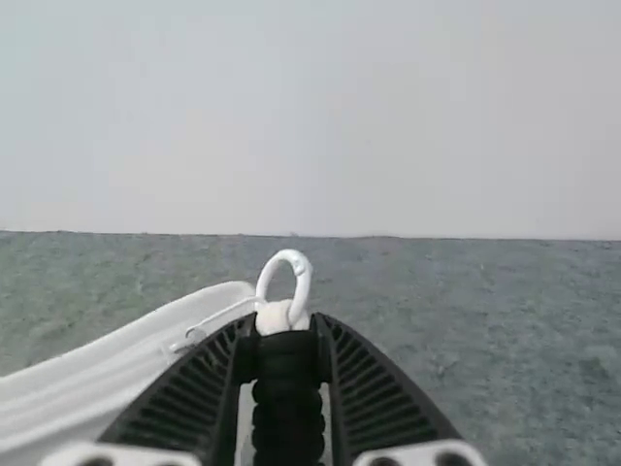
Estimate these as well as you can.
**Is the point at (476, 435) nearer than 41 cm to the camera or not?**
yes

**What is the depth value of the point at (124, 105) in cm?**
In this image, the depth of the point at (124, 105) is roughly 48.8 cm.

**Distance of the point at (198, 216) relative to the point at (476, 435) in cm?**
The distance separating the point at (476, 435) and the point at (198, 216) is roughly 39.4 cm.

